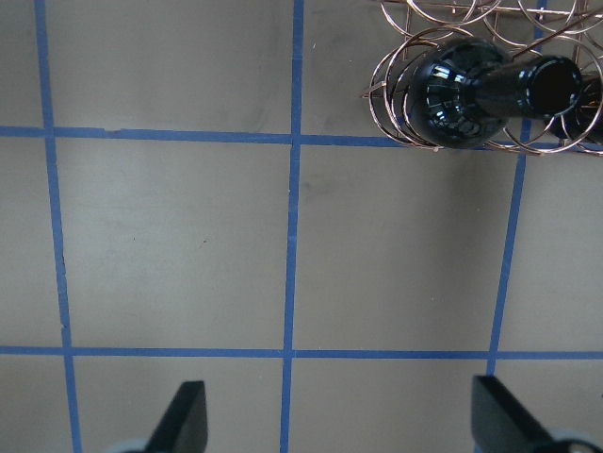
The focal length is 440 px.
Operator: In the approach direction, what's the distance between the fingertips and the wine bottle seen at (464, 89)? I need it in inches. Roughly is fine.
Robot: Approximately 4 inches
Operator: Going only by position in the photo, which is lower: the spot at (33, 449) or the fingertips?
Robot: The spot at (33, 449)
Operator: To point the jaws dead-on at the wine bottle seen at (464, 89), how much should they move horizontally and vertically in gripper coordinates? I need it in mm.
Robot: Right by 83 millimeters, up by 131 millimeters
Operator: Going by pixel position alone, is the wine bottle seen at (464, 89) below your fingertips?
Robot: No
